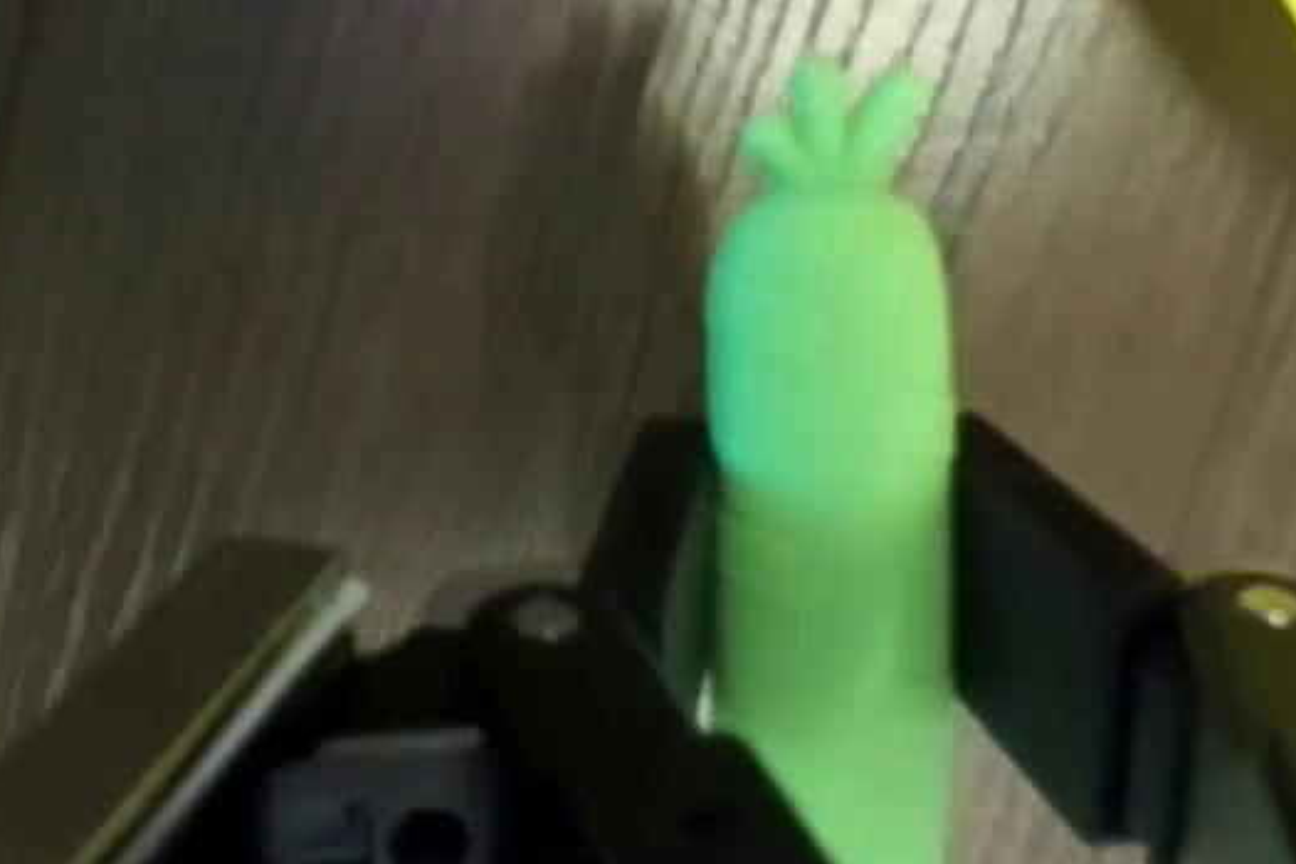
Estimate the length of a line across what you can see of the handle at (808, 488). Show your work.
Physical span ~ 2.0 cm
Edges: (716, 487), (950, 491)
Apparent span = sqrt((950 - 716)**2 + (491 - 487)**2) = 234 px
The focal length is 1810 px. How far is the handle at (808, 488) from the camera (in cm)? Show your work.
Distance = focal length * physical span / apparent span = 1810 * 2.0 / 234 = 15.5 cm
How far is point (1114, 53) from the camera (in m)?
0.191
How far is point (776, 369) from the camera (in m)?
0.151
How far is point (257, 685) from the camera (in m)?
0.112
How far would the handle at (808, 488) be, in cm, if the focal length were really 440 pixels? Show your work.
Distance = focal length * physical span / apparent span = 440 * 2.0 / 234 = 3.8 cm
